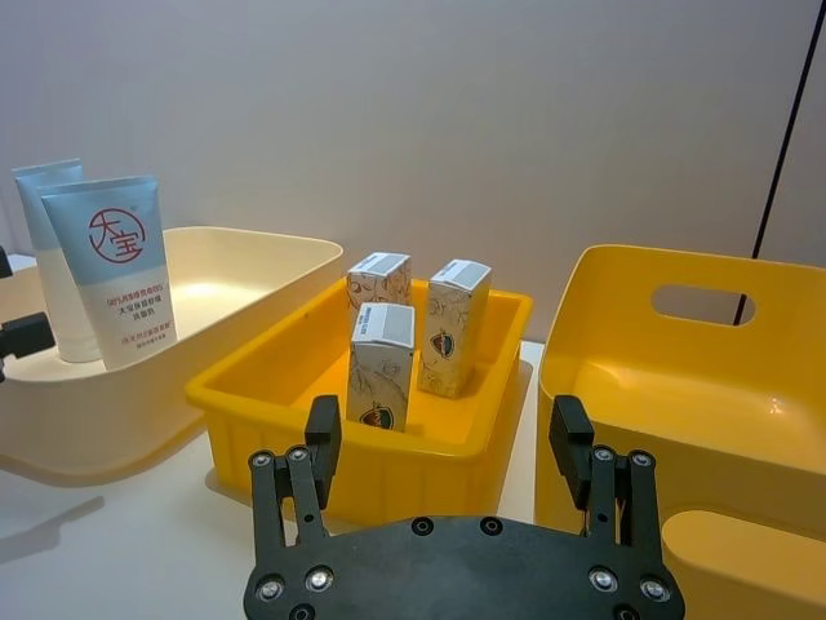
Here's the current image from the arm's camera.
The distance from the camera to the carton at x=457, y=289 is 37.7 centimeters.
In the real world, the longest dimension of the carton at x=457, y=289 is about 11.2 centimeters.
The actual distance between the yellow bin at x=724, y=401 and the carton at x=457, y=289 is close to 25.3 centimeters.
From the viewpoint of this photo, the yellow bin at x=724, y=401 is 42.6 centimeters away.
